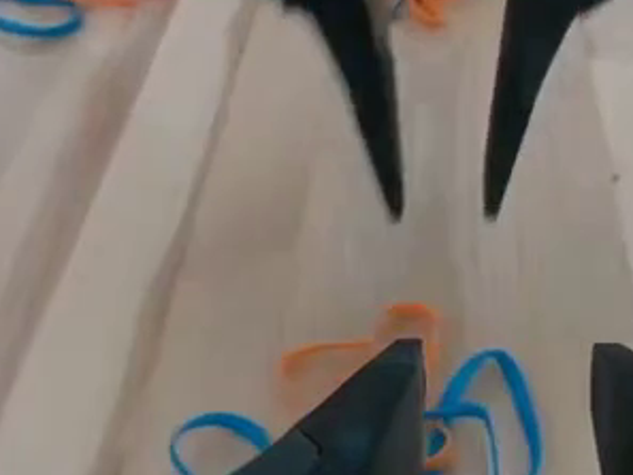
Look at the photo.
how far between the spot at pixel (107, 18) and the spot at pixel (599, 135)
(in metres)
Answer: It's about 0.282 metres.
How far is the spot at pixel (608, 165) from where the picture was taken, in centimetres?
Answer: That's 30.6 centimetres.
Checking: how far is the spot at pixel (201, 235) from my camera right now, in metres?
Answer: Maybe 0.307 metres.
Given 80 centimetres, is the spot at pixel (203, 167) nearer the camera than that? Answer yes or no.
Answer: Yes
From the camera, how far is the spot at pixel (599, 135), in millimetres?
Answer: Maybe 319 millimetres.
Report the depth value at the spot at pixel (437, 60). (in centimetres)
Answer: Close to 36.7 centimetres.
